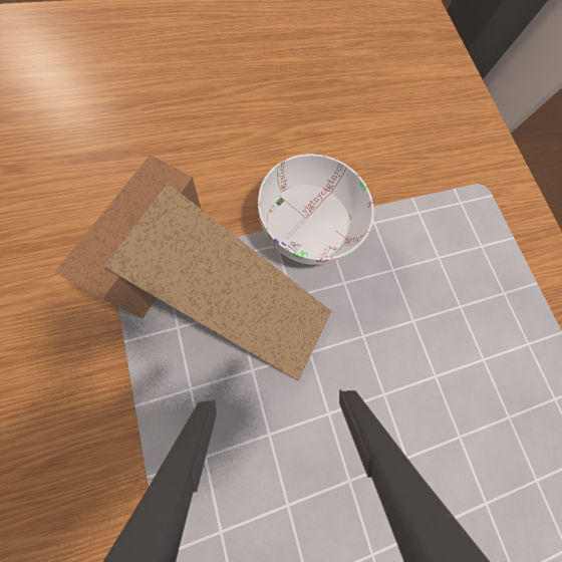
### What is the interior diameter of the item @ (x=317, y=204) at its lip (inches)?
3.5 inches

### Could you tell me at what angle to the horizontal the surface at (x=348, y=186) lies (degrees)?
76 deg

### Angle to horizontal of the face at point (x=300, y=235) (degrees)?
0 deg

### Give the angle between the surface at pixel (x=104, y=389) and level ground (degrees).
0 deg

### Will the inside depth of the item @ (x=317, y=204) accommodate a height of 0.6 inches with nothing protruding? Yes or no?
Yes

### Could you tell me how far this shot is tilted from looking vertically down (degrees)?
17 deg

